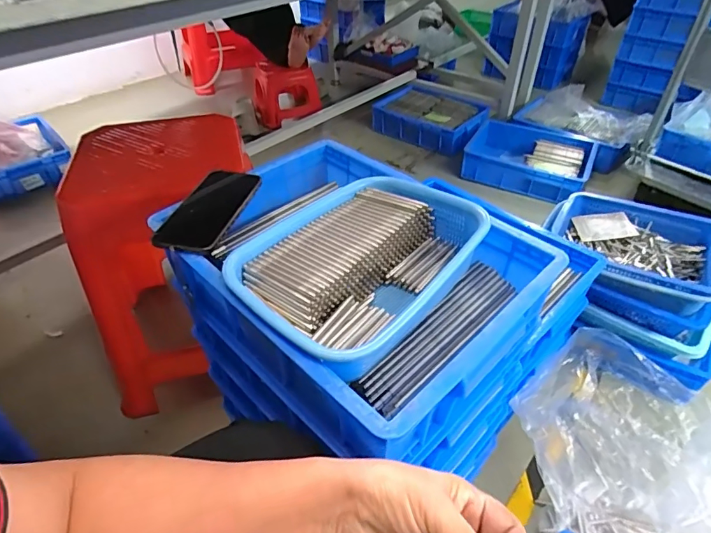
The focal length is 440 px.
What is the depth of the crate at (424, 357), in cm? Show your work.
Opposite edges: (168, 250), (510, 400)
Actual size ≈ 45.6 cm
Size in the image = √((510 − 168)² + (400 − 250)²) = 373 px
Depth = focal length × actual size ÷ size in the image = 440 × 45.6 ÷ 373 = 53.8 cm
